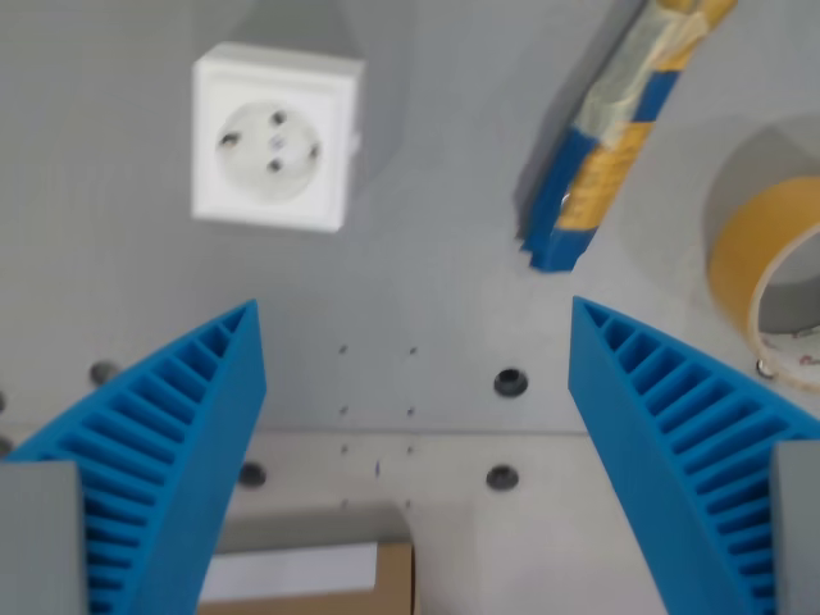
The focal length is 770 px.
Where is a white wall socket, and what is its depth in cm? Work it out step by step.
Location: (277, 137)
Edge pixels: (265, 224), (282, 49)
Size in pixels = sqrt((282 - 265)^2 + (224 - 49)^2) = 176 px
Actual size: about 7.7 cm
Distance = focal length * actual size / size in pixels = 770 * 7.7 / 176 = 33.7 cm
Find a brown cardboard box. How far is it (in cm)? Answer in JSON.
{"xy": [397, 575], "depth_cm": 42.6}
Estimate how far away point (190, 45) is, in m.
0.34
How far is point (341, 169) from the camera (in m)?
0.31
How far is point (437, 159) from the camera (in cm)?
36.0
